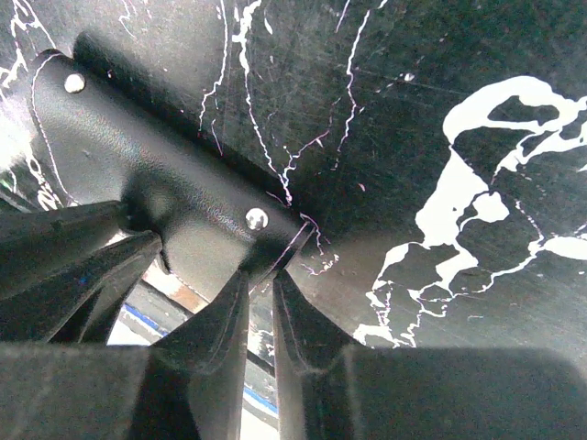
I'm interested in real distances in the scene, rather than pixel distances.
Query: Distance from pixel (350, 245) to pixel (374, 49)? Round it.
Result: 6 centimeters
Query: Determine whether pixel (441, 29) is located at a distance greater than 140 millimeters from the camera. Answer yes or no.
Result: No
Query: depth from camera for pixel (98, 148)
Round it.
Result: 13 centimeters
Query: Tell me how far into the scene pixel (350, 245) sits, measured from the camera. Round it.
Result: 13 centimeters
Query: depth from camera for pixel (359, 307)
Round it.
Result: 15 centimeters
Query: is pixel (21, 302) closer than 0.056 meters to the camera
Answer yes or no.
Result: No
